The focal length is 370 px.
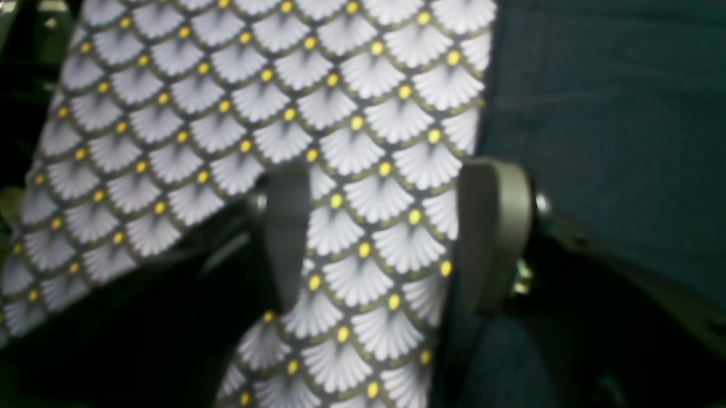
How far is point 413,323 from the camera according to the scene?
0.168 metres

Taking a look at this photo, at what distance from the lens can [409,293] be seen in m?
0.170

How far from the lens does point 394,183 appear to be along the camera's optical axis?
180 millimetres

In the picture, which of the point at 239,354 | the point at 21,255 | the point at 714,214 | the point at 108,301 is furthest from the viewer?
the point at 21,255

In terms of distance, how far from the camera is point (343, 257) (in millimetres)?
180

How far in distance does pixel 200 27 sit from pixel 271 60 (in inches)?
2.05

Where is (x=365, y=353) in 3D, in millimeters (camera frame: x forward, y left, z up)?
(171, -2, -69)

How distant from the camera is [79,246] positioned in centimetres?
21.6

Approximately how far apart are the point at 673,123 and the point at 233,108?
8.38 inches

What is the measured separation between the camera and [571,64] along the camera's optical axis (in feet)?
0.549

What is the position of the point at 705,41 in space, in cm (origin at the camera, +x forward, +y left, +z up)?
(15.4, -15.2, 7.2)

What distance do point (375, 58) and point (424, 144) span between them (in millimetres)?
53

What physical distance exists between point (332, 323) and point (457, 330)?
0.189ft

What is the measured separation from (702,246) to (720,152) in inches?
1.63

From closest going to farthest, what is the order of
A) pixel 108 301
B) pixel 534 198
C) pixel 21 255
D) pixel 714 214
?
1. pixel 108 301
2. pixel 534 198
3. pixel 714 214
4. pixel 21 255

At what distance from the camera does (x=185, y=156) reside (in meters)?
0.210

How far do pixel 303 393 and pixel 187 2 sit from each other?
0.741ft

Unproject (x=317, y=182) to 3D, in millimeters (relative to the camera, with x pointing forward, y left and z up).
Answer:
(189, 22, 11)

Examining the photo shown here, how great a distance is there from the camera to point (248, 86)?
8.17 inches

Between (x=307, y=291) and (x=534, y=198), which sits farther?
(x=307, y=291)

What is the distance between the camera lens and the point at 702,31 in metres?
0.155

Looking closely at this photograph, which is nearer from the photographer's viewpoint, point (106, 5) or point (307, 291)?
point (307, 291)

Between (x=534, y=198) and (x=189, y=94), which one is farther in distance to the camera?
(x=189, y=94)
